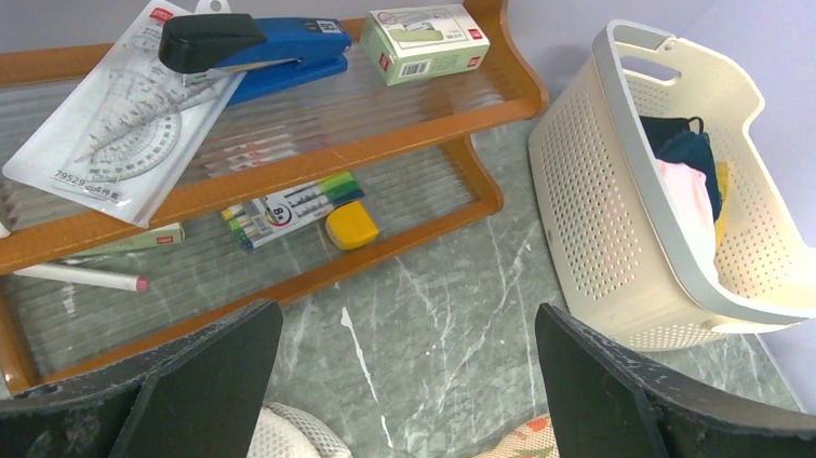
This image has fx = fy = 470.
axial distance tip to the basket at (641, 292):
18.9 centimetres
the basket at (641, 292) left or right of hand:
right
